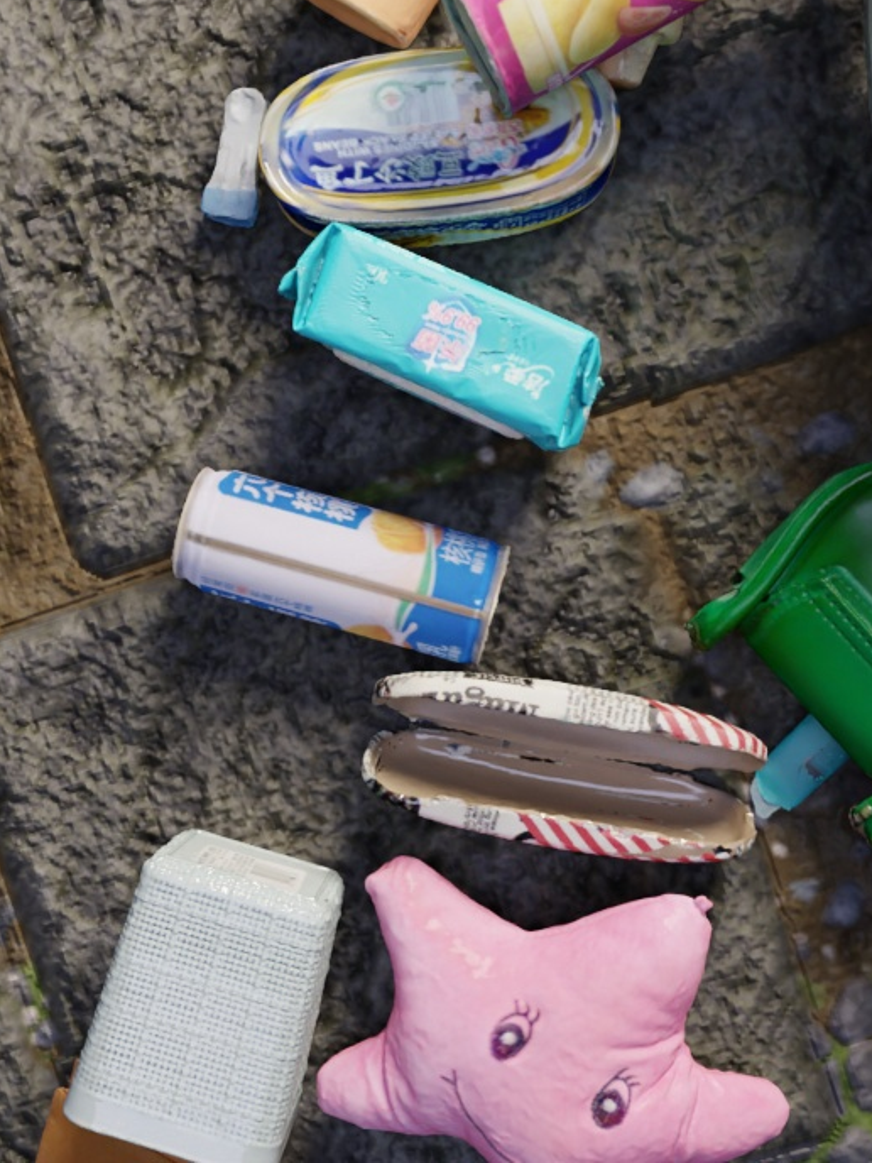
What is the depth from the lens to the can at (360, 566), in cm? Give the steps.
Edge pixels: (178, 519), (494, 609)
Real size across the view ~ 13.8 cm
Apparent size = sqrt((494 - 178)**2 + (609 - 519)**2) = 329 px
Focal length ~ 1550 px
Depth = focal length * real size / apparent size = 1550 * 13.8 / 329 = 65.0 cm
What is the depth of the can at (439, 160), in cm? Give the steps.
Edge pixels: (258, 146), (617, 146)
Real size across the view ~ 14.9 cm
Apparent size = 617 - 258 = 359 px
Depth = focal length * real size / apparent size = 1550 * 14.9 / 359 = 64.3 cm
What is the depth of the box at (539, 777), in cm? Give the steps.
Edge pixels: (363, 752), (754, 821)
Real size across the view ~ 16.4 cm
Apparent size = sqrt((754 - 363)**2 + (821 - 752)**2) = 397 px
Depth = focal length * real size / apparent size = 1550 * 16.4 / 397 = 64.0 cm
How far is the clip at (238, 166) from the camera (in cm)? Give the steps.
Edge pixels: (240, 87), (228, 225)
Real size across the view ~ 6.0 cm
Apparent size = sqrt((240 - 228)**2 + (225 - 87)**2) = 139 px
Depth = focal length * real size / apparent size = 1550 * 6.0 / 139 = 66.9 cm
